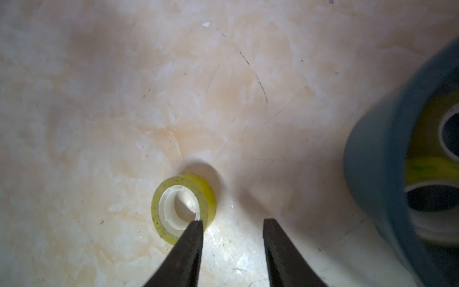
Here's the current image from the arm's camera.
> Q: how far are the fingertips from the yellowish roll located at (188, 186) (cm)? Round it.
Something like 4 cm.
